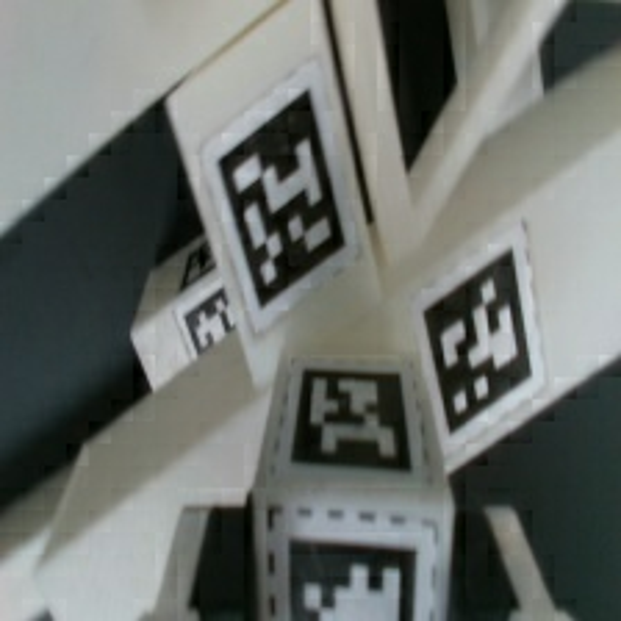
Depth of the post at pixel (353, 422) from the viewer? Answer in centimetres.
7.3

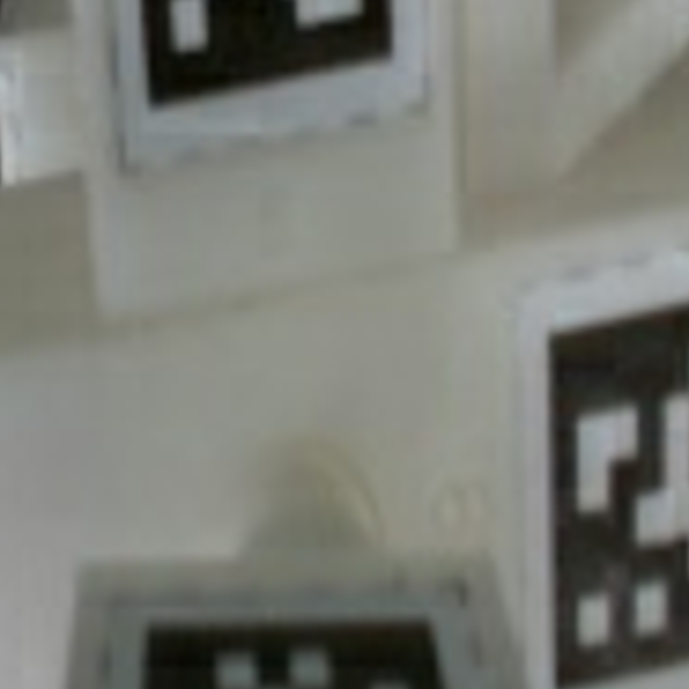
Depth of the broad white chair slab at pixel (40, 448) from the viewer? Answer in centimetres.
8.8

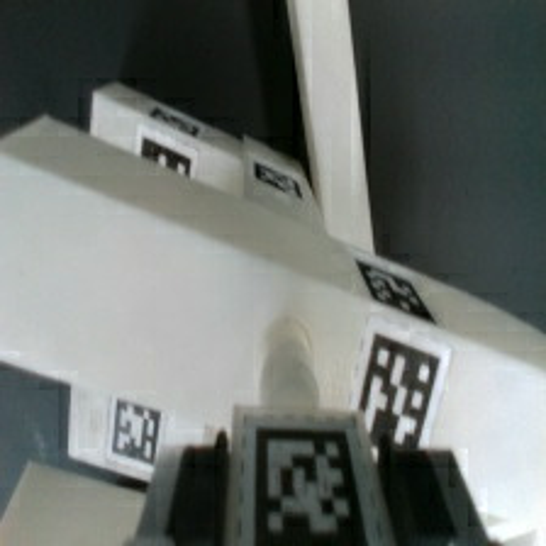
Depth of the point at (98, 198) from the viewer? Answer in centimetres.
9.0

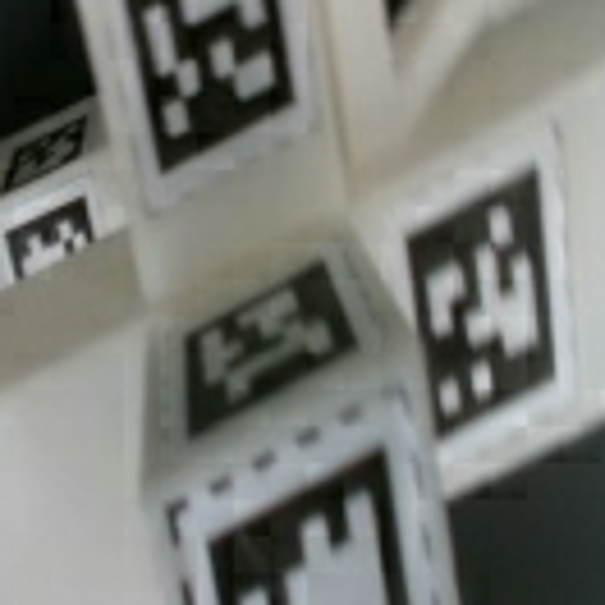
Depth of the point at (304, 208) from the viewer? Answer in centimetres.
10.4

